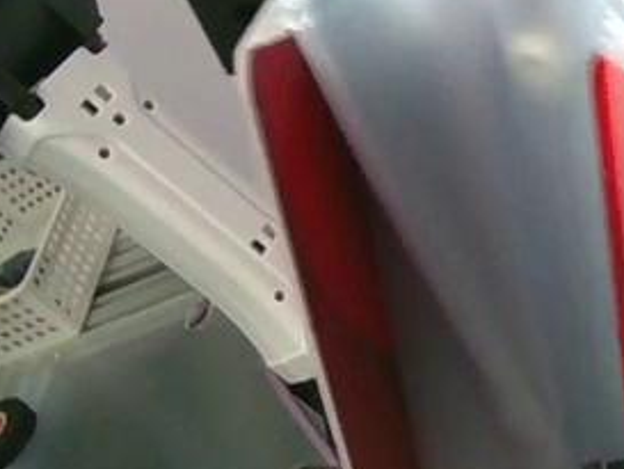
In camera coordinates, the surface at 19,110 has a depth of 459mm.
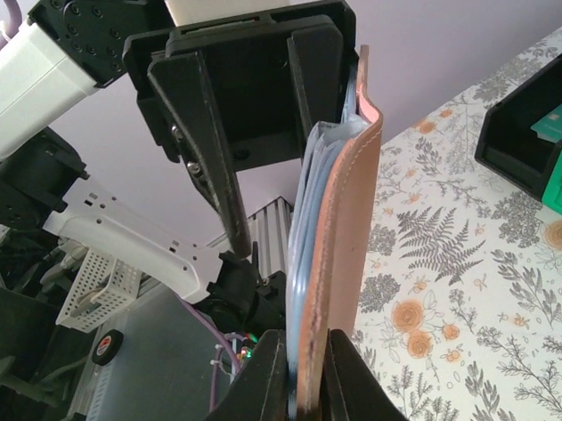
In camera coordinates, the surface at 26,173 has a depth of 386mm.
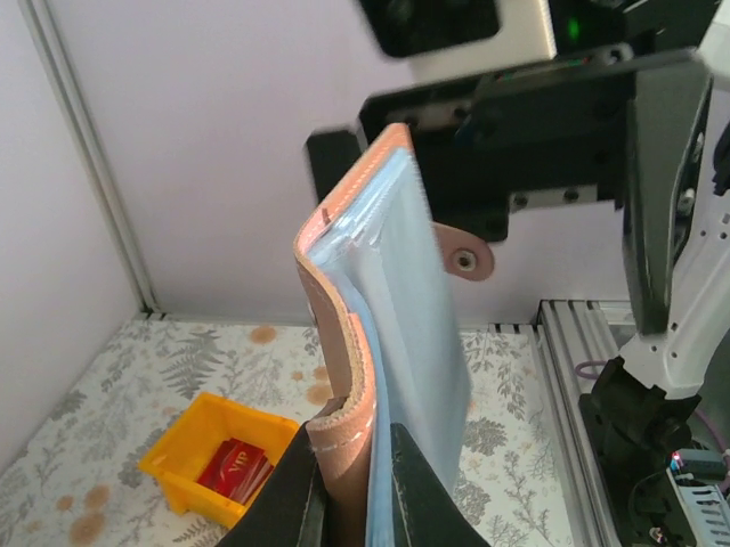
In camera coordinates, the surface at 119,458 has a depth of 635mm.
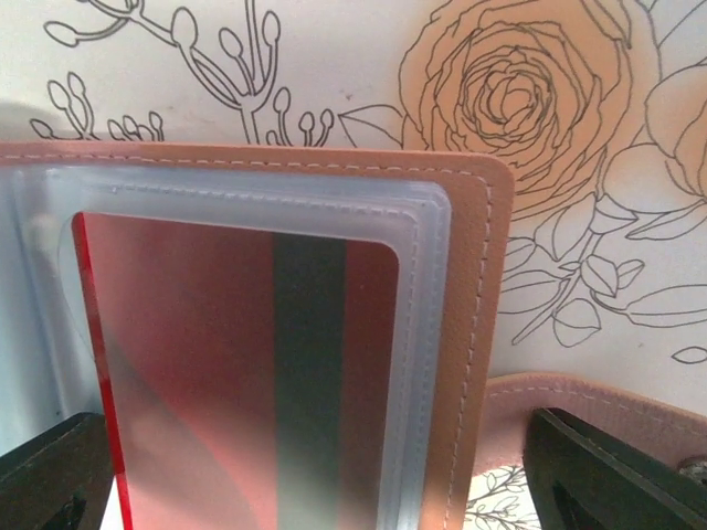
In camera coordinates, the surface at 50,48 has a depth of 72mm.
